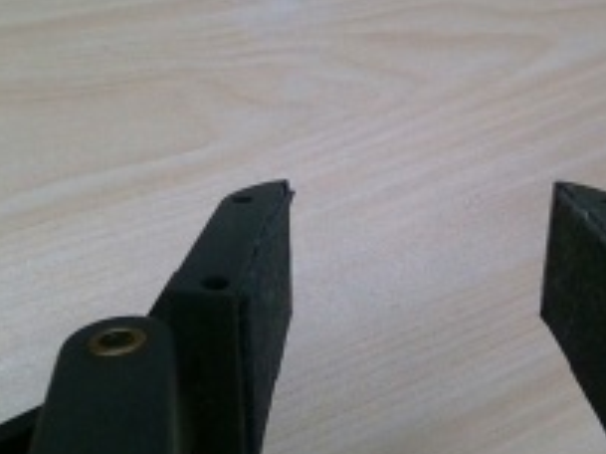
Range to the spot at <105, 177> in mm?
178

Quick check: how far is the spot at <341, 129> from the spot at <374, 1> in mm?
61

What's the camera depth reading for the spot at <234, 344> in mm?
82

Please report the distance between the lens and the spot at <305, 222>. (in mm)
176

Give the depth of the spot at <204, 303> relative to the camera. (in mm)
80

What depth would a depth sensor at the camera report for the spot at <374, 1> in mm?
227

